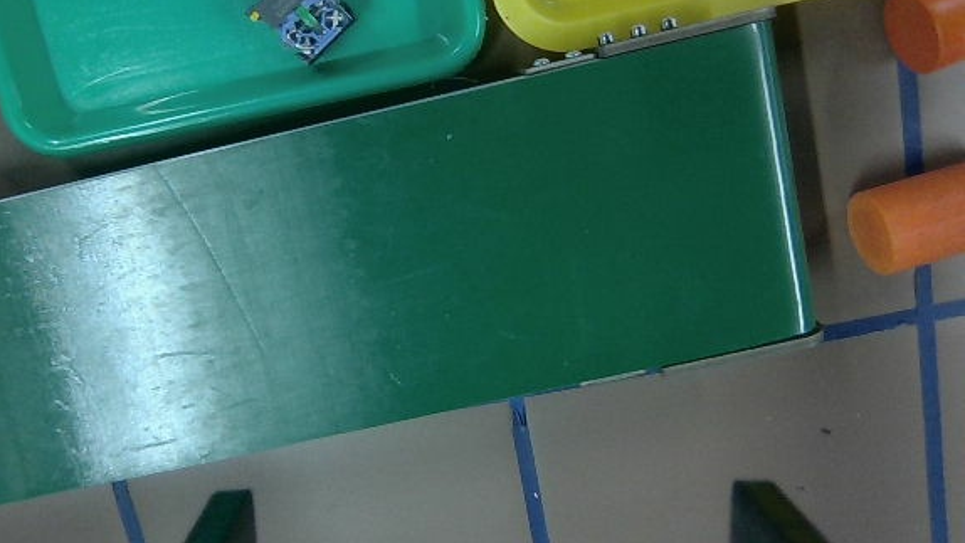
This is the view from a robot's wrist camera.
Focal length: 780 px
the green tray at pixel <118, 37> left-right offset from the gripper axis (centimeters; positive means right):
-18
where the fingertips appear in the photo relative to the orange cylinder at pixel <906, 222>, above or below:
below
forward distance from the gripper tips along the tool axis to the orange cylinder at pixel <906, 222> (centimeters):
24
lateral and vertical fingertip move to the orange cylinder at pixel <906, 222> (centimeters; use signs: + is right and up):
[23, 3]
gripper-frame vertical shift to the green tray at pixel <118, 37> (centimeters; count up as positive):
13
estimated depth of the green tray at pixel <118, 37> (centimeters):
42
